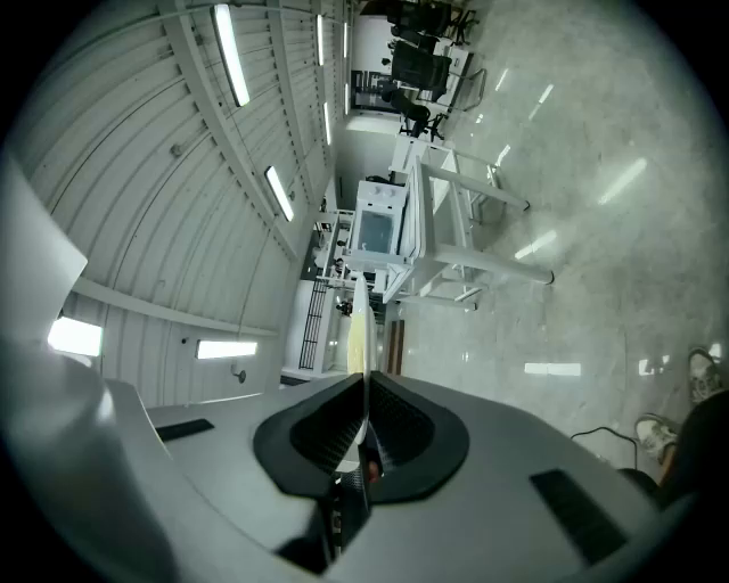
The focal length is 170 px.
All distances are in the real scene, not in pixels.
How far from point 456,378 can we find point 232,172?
11.479 feet

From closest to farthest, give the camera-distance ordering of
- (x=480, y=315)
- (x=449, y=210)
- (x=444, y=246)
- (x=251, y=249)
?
1. (x=444, y=246)
2. (x=449, y=210)
3. (x=480, y=315)
4. (x=251, y=249)

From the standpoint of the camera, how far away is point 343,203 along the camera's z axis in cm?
434.1

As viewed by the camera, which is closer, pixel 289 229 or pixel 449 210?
pixel 449 210

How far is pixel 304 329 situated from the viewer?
3713mm

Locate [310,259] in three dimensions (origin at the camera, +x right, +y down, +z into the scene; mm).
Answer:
(-1390, -800, 3948)

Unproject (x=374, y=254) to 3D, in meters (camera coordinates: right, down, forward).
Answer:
(0.017, -0.121, 0.540)

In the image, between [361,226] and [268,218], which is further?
[268,218]

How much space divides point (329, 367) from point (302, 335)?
0.939m

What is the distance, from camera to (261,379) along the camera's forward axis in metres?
2.954

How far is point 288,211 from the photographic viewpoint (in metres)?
2.782

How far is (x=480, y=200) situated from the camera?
49.14 inches

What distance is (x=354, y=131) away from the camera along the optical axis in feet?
10.465

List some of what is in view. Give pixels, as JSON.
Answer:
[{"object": "plate", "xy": [358, 326]}]

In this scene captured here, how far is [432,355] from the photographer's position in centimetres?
194.0

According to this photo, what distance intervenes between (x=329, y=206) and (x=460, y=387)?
440.6 centimetres

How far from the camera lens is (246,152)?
1681mm

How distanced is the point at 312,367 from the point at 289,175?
4.130 m
